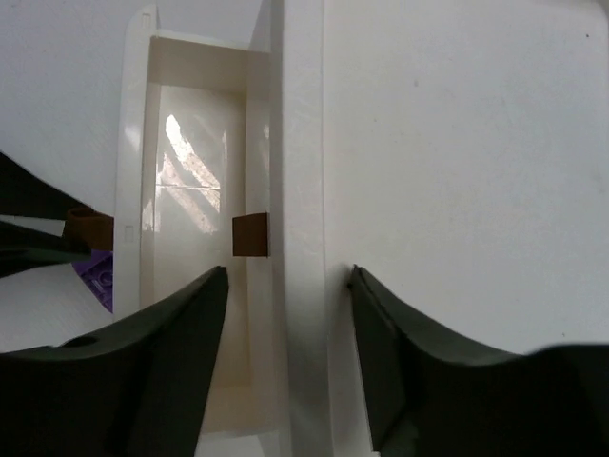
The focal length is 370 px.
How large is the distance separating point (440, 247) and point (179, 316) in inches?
4.38

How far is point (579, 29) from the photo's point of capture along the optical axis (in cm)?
18.3

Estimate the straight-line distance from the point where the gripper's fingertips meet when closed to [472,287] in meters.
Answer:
0.08

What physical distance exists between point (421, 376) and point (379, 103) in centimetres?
12.0

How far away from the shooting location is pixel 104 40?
0.34 metres

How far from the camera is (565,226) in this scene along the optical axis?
17.7 cm

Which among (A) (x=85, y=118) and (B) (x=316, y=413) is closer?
(B) (x=316, y=413)

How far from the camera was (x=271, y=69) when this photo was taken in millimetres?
143

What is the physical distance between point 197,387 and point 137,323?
1.32 inches

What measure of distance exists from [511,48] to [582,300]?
0.410 feet

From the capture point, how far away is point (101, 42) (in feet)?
1.11

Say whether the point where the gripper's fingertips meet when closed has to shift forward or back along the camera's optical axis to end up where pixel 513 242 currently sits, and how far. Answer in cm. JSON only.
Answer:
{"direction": "forward", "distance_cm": 1.9}

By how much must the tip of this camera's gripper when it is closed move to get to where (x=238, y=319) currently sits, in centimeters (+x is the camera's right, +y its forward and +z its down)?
(-4.5, 13.6, 4.9)

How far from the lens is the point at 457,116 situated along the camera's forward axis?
6.43 inches

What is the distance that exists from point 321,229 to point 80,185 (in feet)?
0.95

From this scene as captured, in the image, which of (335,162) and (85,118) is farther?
(85,118)

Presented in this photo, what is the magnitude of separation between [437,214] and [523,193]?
0.155 feet

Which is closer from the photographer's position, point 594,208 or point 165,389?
point 165,389

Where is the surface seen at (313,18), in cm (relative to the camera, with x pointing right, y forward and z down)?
(0.3, 13.3, -7.8)

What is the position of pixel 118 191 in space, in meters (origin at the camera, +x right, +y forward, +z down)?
(-0.102, 0.204, -0.023)

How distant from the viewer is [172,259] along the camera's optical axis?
1.038 ft

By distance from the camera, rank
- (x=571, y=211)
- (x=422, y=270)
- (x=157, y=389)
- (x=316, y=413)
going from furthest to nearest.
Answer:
(x=571, y=211), (x=422, y=270), (x=316, y=413), (x=157, y=389)

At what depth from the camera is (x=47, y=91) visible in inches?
12.80

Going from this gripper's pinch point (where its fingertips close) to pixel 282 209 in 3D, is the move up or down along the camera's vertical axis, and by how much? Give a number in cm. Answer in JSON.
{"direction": "up", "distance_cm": 2.5}

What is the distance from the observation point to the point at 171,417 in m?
0.09

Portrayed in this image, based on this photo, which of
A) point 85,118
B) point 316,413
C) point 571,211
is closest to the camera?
point 316,413

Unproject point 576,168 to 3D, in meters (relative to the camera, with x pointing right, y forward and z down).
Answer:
(0.133, 0.180, -0.032)
